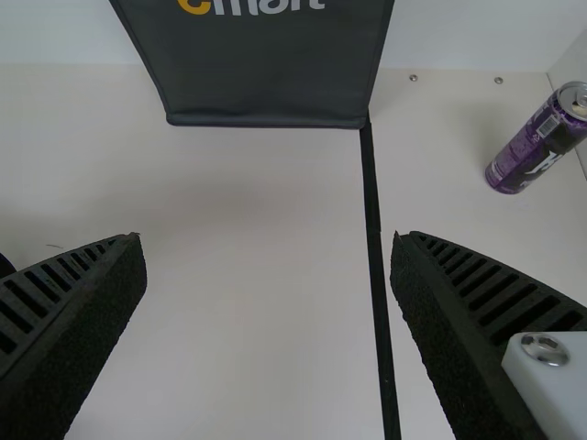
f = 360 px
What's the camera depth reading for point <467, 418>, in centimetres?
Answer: 6.7 cm
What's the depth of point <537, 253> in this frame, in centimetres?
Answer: 46.0 cm
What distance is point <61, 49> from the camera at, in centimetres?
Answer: 56.2 cm
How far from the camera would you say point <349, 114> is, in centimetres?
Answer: 51.8 cm
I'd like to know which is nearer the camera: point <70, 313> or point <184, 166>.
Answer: Point <70, 313>
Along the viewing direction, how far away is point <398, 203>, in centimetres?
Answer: 48.8 cm
